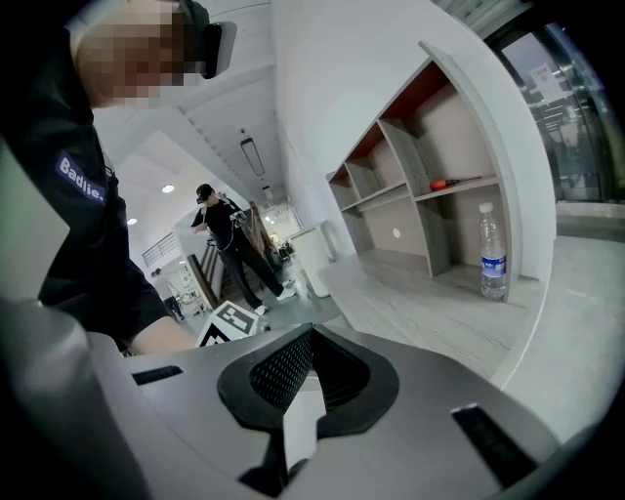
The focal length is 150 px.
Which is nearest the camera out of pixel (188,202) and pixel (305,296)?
pixel (305,296)
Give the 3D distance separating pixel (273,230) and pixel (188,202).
About 253cm, straight-line.
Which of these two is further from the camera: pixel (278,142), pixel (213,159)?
That's pixel (278,142).
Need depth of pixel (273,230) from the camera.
402cm.
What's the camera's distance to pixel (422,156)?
I'd say 36cm.
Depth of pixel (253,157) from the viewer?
204cm from the camera.
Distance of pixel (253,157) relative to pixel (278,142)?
roughly 65cm
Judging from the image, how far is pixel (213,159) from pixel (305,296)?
Just about 249cm.
